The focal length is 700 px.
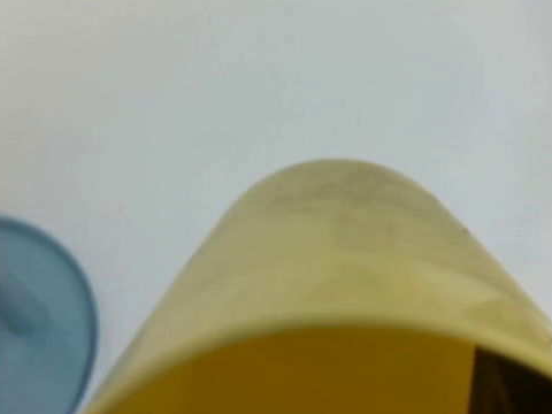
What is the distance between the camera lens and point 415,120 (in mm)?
528

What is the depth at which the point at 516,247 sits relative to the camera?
0.471m

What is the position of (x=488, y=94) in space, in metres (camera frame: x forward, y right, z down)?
(0.538, 0.162, -0.086)

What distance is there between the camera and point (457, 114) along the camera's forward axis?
52.9 cm

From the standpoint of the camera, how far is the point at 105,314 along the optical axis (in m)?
0.456

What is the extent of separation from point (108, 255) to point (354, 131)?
20.1 centimetres

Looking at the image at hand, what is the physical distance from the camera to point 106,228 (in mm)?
493

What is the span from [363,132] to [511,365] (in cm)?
43.2

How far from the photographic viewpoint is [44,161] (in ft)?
1.723

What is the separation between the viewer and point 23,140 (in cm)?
53.6

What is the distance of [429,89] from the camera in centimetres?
54.2

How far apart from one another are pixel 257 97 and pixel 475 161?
0.173 meters

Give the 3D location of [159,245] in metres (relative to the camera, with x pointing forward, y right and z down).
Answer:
(0.484, -0.081, 0.027)

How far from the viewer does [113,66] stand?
57.4cm

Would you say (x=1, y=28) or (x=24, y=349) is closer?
(x=24, y=349)

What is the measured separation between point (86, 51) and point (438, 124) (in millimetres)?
293

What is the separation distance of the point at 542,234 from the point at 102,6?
40.5cm

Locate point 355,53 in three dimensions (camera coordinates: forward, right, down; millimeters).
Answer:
(568, 65, -124)

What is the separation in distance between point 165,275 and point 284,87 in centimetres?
18.3
